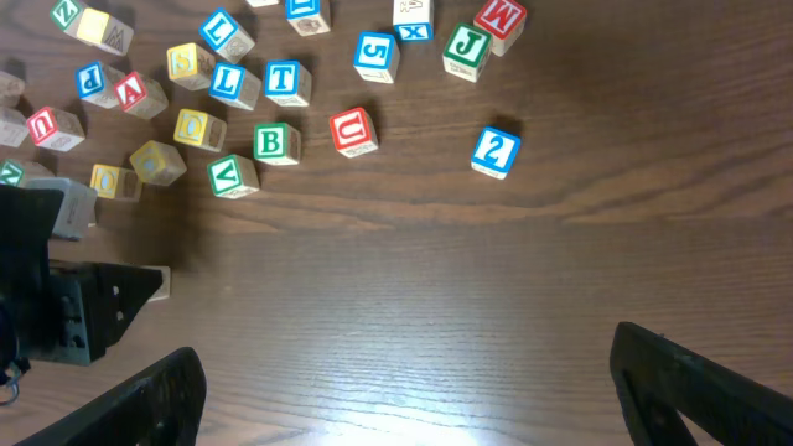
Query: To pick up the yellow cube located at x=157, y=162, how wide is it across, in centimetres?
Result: 4.1 cm.
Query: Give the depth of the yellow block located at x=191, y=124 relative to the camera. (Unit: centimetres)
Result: 36.0 cm.
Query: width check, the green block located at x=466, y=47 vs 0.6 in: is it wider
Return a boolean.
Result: True
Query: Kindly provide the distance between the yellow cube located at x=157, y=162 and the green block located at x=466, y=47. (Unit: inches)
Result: 11.4 in.
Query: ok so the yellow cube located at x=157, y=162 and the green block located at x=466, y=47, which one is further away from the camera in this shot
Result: The yellow cube.
